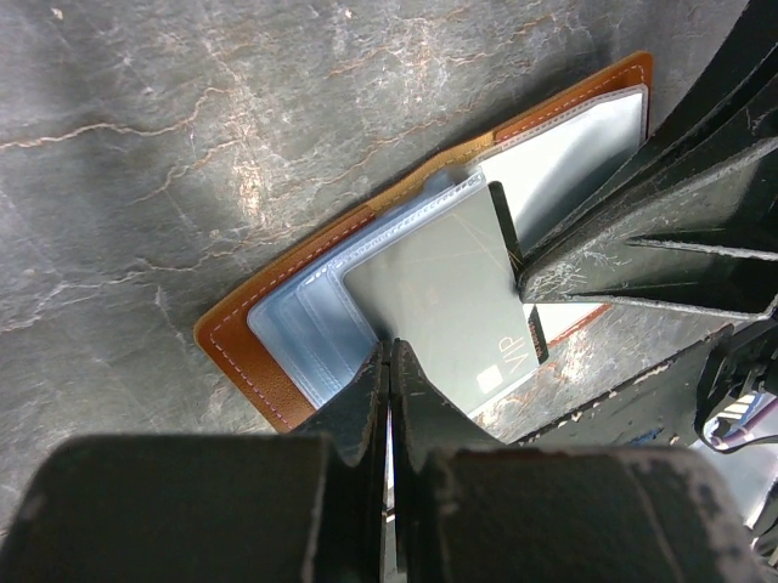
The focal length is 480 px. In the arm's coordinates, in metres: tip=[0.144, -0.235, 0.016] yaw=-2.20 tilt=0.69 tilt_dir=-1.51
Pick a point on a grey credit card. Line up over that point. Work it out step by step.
Grey credit card: at (439, 292)
Spot straight below the gripper: (373, 341)
Error right in the picture ≈ 0.018 m
Error up in the picture ≈ 0.018 m
Picture right, in the arm's axes = (cos(yaw), sin(yaw)) = (cos(-2.20), sin(-2.20)) = (-0.589, -0.808)
Picture up, in the arm's axes = (-sin(yaw), cos(yaw)) = (0.808, -0.589)
Move = error right × picture right + error up × picture up = 0.018 × (-0.589, -0.808) + 0.018 × (0.808, -0.589) = (0.004, -0.025) m
New position = tip + move = (0.144, -0.235) + (0.004, -0.025) = (0.148, -0.260) m
Distance to move = √(0.004² + (-0.025)²) = 0.025 m
Lined up already (within 0.02 m)? 0.025 ≥ 0.02, so no
